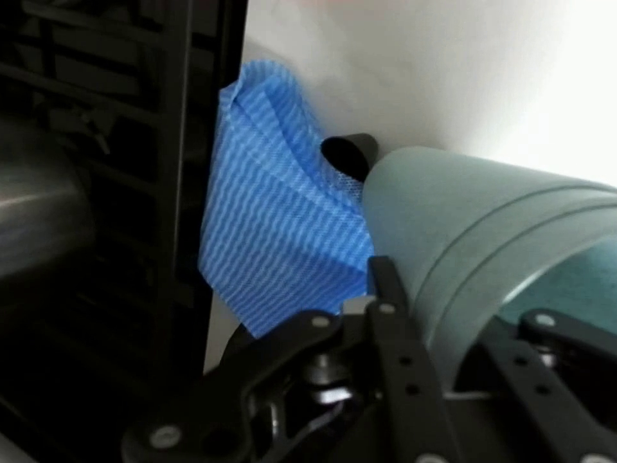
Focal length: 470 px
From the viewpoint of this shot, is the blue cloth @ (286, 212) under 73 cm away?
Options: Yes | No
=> Yes
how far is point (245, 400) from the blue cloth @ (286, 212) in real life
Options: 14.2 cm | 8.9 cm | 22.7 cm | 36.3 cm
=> 22.7 cm
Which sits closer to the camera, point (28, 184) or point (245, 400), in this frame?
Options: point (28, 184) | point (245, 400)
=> point (245, 400)
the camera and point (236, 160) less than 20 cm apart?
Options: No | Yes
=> No
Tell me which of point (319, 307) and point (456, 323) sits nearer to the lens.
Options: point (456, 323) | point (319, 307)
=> point (456, 323)
